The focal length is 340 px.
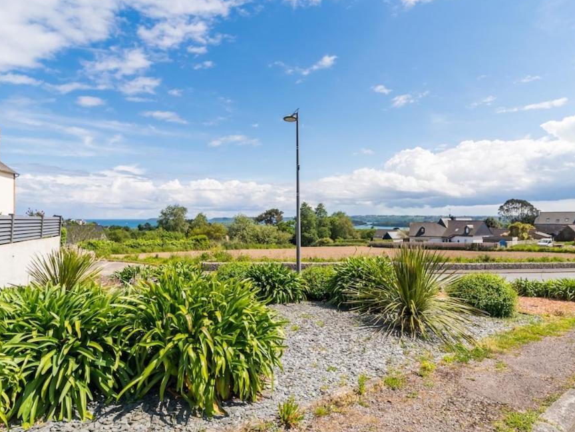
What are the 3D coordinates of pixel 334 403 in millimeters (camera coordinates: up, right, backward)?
(-1787, 449, -3162)

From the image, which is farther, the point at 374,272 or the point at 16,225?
the point at 16,225

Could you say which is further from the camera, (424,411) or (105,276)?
(105,276)

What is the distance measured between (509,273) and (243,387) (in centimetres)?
1868

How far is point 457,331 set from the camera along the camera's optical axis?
16.7 feet

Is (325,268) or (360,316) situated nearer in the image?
(360,316)

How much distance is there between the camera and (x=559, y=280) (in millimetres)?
9310

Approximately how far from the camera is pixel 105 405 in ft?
9.77

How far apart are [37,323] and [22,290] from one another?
1.35 metres

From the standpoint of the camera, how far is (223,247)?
89.3 ft

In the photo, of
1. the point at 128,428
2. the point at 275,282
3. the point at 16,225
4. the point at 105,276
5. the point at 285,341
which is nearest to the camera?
the point at 128,428

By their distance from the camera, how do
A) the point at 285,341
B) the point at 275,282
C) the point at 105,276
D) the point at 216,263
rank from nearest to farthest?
the point at 285,341 → the point at 275,282 → the point at 105,276 → the point at 216,263

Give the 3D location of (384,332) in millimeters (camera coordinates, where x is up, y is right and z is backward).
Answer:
(-1827, 1517, -5186)

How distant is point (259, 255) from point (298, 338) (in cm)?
1703

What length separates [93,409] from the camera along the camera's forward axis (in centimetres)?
294

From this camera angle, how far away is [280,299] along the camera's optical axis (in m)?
7.08

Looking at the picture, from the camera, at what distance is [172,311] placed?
10.7 feet

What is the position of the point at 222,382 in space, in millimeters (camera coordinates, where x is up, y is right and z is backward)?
(-1469, -566, -2972)

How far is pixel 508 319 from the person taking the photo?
6.30m

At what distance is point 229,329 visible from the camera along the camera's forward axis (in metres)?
3.26

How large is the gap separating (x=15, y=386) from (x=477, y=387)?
4284mm

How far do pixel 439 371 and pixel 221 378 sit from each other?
2.61 m

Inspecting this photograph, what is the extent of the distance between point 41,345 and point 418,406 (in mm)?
3433
